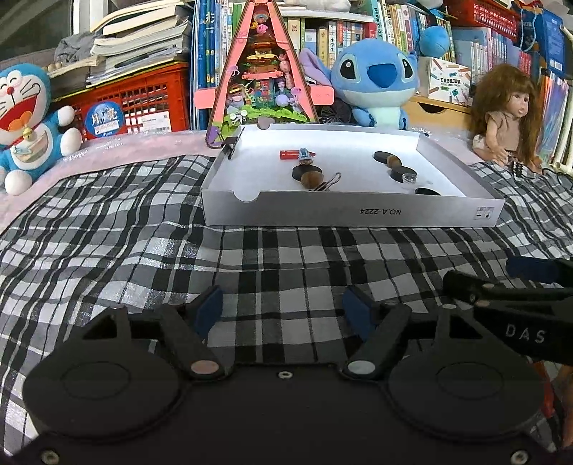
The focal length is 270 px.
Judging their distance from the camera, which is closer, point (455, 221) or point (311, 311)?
point (311, 311)

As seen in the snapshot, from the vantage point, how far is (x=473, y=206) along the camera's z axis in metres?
0.212

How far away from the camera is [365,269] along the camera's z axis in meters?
0.185

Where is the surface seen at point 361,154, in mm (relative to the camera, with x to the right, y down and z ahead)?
(109, -101, 362)

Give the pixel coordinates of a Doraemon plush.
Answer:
(25, 121)

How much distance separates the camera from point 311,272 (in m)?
0.183

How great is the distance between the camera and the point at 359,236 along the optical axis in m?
0.212

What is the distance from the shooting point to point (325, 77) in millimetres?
399

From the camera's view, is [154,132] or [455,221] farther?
[154,132]

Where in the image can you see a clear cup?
(409, 178)

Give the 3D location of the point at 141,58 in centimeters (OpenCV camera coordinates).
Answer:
(-25.7, -30.1, 36.2)

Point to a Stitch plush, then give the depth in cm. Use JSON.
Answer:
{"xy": [376, 79], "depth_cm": 34.4}

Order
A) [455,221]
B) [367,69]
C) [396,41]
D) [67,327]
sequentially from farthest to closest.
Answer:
[396,41] > [367,69] > [455,221] > [67,327]

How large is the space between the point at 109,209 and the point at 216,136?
0.708 ft

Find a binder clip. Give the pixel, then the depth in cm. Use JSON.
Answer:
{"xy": [330, 181], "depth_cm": 28.8}

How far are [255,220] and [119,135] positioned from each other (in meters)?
0.422

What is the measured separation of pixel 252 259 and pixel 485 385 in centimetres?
16.8

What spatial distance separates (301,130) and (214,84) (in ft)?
0.659

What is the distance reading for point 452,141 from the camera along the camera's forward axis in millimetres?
471

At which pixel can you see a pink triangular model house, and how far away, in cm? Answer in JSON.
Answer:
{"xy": [260, 72], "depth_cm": 35.9}

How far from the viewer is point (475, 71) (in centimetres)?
42.5

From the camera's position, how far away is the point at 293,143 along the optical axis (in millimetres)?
382

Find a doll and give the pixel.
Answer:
(509,114)
